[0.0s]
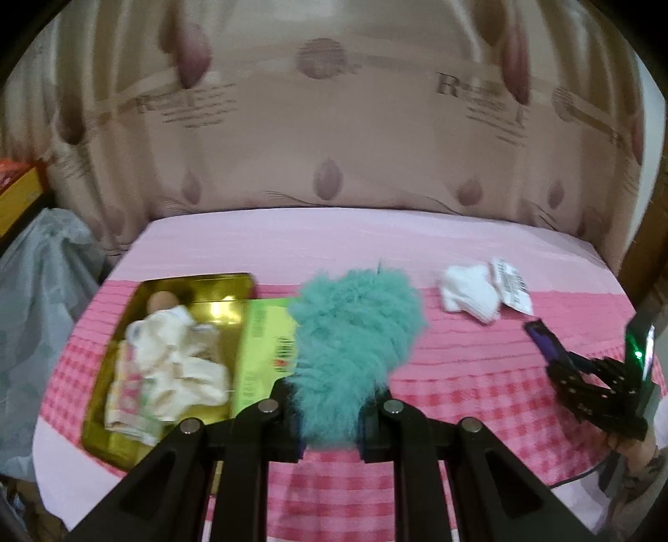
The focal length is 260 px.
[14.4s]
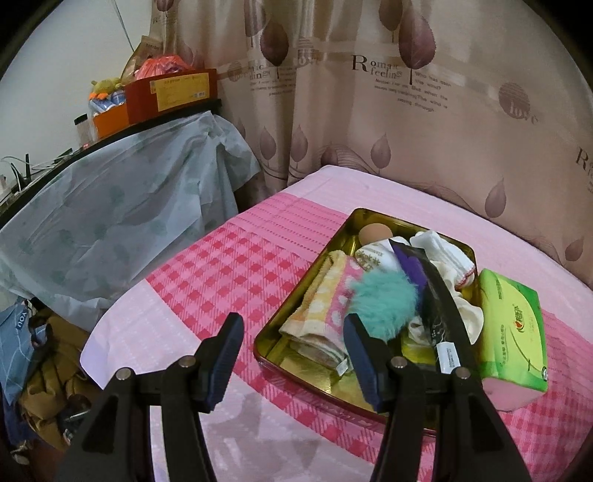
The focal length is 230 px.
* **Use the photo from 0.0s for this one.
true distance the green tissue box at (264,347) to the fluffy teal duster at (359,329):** 125 mm
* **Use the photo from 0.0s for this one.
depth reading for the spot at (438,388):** 228 mm
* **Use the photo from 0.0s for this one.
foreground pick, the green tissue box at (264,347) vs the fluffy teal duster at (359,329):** The fluffy teal duster
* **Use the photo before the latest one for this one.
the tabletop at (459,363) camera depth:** 246 mm
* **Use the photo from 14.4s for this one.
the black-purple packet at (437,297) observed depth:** 150 mm
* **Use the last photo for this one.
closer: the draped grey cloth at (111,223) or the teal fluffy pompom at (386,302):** The teal fluffy pompom
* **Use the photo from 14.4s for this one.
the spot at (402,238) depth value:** 254 mm
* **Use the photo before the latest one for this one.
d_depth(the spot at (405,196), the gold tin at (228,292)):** 148 mm
